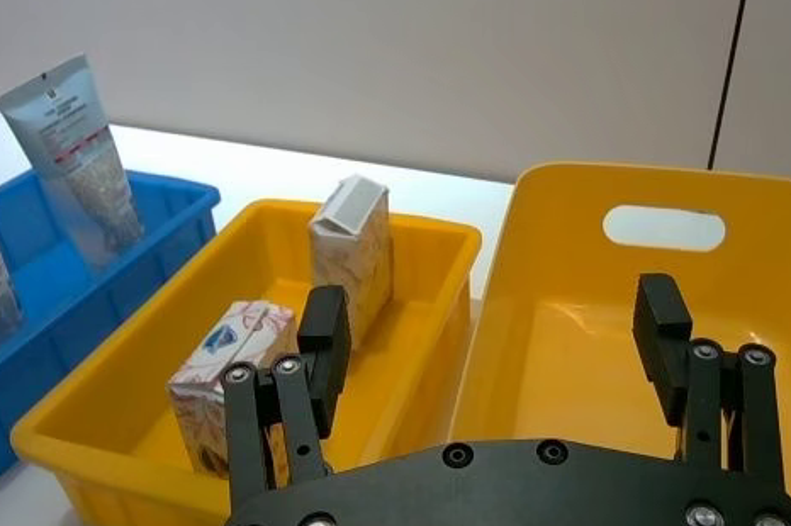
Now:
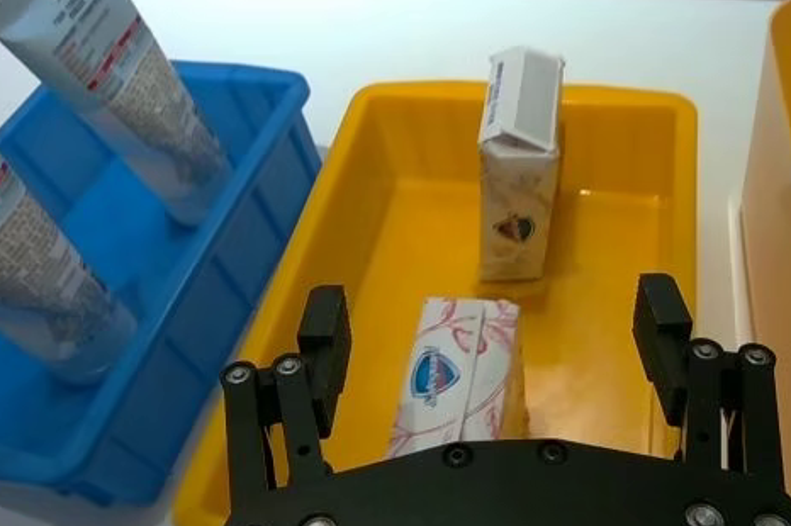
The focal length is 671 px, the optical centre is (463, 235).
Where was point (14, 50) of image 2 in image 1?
[13, 127]
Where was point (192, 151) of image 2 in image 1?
[120, 227]
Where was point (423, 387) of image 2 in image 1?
[210, 344]
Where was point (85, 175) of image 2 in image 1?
[35, 248]
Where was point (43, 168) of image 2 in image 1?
[3, 233]
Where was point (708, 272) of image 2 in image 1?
hidden
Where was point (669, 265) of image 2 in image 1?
[429, 325]
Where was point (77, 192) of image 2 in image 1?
[24, 259]
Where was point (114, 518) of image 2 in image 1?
out of view
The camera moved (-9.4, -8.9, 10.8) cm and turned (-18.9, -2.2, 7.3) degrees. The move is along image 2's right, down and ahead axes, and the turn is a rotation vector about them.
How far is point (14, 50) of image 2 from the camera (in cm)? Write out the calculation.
In image 1: (13, 127)
Lens distortion: small
Corrected for the turn = (13, 127) rotated by (18.9, 2.2, -7.3) degrees = (-18, -50)
Shift in y = -50 - 50 = -100 px
Pixels from centre = -50 - 235 = -285 px
Depth = (focal length * move down - pixels from centre * move ahead) / shift = (671 * (-8.9) - (-285) * 10.8) / (-100) = (-5971.9 - (-3078)) / (-100) = -2893.9 / (-100) = 28.9 cm
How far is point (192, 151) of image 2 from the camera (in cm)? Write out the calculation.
In image 1: (120, 227)
Lens distortion: small
Corrected for the turn = (120, 227) rotated by (18.9, 2.2, -7.3) degrees = (124, 44)
Shift in y = 44 - 151 = -107 px
Pixels from centre = 44 - 235 = -191 px
Depth = (focal length * move down - pixels from centre * move ahead) / shift = (671 * (-8.9) - (-191) * 10.8) / (-107) = (-5971.9 - (-2062.8)) / (-107) = -3909.1 / (-107) = 36.5 cm
